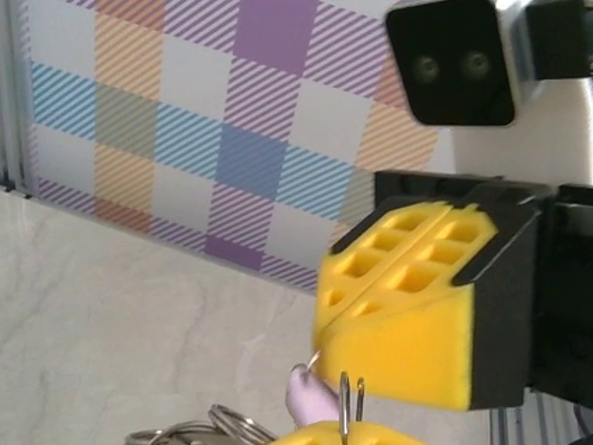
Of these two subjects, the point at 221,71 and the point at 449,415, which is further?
the point at 221,71

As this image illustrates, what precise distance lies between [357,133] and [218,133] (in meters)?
0.184

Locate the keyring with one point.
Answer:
[348, 405]

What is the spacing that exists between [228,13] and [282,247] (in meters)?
0.315

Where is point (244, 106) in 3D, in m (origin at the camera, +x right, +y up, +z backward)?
(-0.063, 0.144, -0.698)

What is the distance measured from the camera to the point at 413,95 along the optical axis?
18.5 centimetres

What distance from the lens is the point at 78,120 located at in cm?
77.5

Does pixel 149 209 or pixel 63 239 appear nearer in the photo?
pixel 63 239

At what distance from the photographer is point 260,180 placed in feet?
2.440

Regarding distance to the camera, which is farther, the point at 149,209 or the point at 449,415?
the point at 149,209

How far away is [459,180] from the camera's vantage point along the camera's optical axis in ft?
0.601

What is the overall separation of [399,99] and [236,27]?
0.680ft

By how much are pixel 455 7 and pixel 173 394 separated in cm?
49.1

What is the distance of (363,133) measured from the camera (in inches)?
26.45

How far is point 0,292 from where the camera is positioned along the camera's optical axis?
2.043 ft

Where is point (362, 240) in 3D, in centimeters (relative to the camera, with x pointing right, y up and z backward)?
(2.0, -0.5, -16.3)

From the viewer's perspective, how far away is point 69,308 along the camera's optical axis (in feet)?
2.040

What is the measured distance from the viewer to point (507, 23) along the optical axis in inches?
5.93
